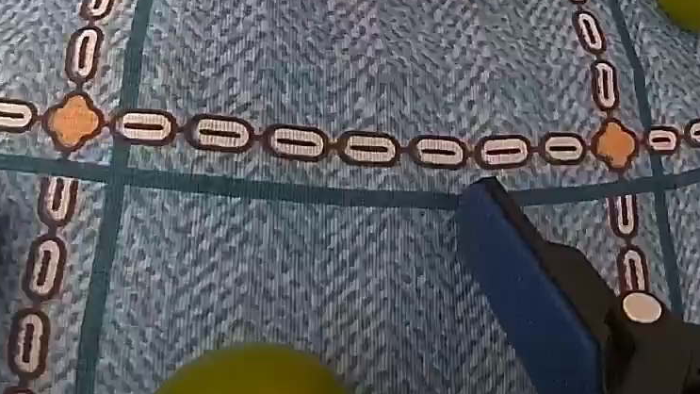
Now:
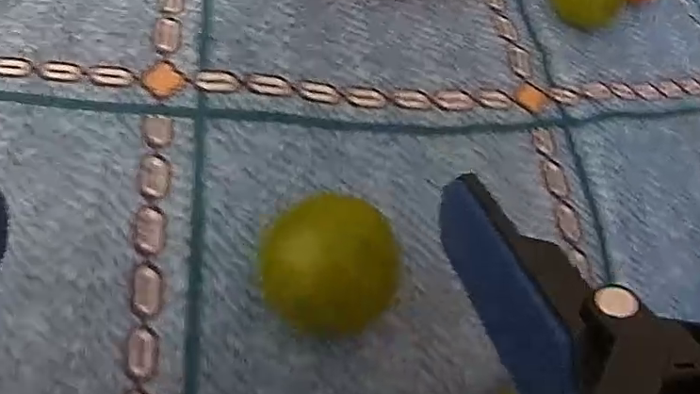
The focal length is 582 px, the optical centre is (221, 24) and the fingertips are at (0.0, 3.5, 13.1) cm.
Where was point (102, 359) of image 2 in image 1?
out of view
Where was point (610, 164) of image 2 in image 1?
out of view
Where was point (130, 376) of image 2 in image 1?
out of view
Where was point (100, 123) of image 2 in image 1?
out of view
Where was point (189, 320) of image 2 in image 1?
out of view
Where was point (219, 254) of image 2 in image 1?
[115, 387]
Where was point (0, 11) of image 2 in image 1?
out of view
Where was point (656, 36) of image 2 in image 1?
out of view
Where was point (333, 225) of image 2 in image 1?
out of view
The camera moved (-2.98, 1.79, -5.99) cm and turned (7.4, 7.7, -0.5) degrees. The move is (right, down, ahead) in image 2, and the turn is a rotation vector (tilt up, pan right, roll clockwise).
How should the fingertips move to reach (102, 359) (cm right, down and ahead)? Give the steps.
Match in image 1: out of view, so can't triangulate
Estimated depth: about 11.5 cm
Right of the camera: about -2.7 cm
Down from the camera: about 7.6 cm
From the fingertips = (right, down, depth) - fingertips = (-2.7, 7.6, 11.5) - (0.0, 3.5, 13.1) = (-2.7, 4.1, -1.6) cm
Would closing now pinch that exact spot? no
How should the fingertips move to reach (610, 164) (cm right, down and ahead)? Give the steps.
Match in image 1: out of view, so can't triangulate
Estimated depth: about 15.9 cm
Right of the camera: about 13.1 cm
Down from the camera: about 4.7 cm
From the fingertips = (right, down, depth) - fingertips = (13.1, 4.7, 15.9) - (0.0, 3.5, 13.1) = (13.1, 1.2, 2.8) cm
Would closing now pinch that exact spot? no
